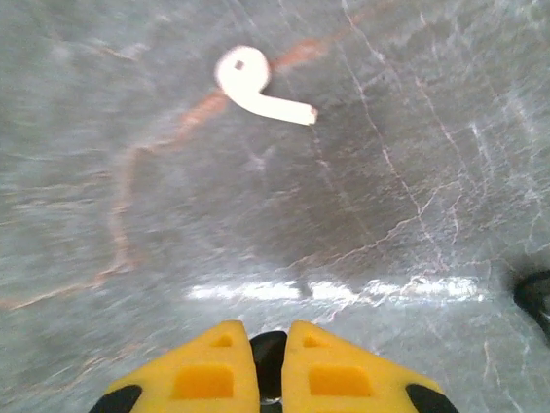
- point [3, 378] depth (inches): 6.6
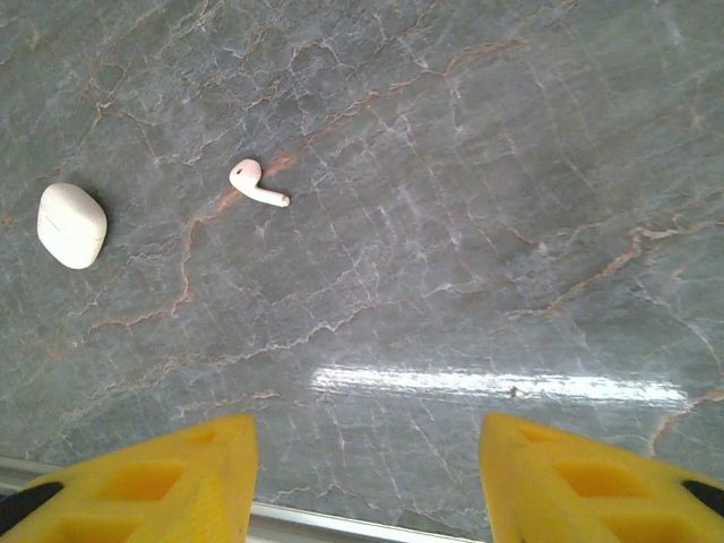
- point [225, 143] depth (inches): 9.0
